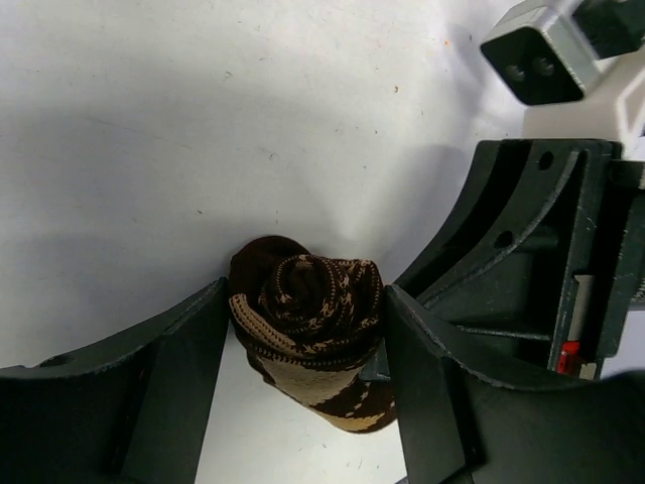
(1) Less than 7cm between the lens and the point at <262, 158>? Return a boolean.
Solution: False
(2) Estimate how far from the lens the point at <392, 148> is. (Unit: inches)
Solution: 8in.
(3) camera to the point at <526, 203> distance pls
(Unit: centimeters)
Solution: 14cm.
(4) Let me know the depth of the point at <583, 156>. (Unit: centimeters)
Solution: 14cm.
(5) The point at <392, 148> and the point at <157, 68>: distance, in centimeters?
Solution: 12cm.
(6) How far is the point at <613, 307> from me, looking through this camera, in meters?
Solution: 0.15m.
